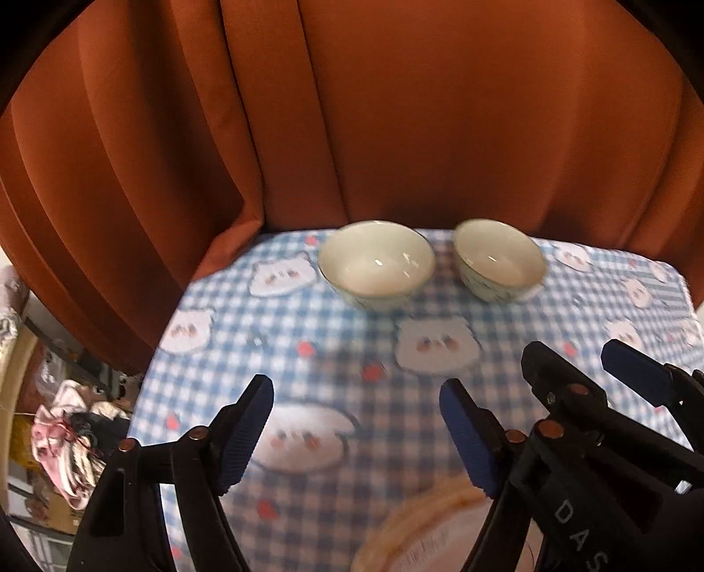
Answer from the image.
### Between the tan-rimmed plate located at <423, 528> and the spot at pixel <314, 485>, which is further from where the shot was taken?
the spot at pixel <314, 485>

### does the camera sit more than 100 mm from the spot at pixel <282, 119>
yes

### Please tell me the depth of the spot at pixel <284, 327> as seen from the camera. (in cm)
32.7 cm.

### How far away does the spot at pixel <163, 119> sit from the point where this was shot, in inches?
10.0 in.

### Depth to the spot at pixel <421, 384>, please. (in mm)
Depth: 270 mm.

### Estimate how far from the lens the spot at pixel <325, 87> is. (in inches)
Its depth is about 9.6 in.

